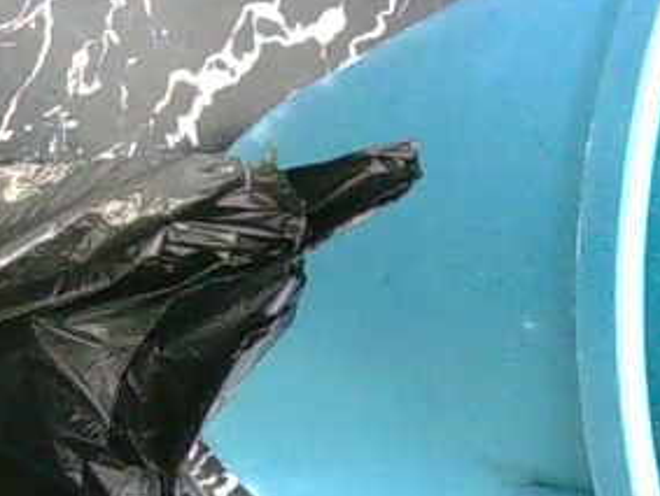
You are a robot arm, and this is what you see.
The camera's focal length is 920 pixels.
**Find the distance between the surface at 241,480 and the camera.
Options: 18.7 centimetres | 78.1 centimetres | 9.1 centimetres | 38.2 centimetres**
38.2 centimetres

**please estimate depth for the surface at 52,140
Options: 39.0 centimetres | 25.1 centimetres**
39.0 centimetres

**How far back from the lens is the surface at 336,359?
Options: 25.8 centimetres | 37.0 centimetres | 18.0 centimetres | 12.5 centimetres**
25.8 centimetres

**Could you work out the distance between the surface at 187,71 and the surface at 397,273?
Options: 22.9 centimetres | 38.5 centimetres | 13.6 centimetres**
22.9 centimetres

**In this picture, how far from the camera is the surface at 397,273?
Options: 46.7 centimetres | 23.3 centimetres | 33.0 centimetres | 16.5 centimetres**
23.3 centimetres

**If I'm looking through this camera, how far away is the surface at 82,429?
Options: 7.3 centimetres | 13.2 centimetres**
13.2 centimetres

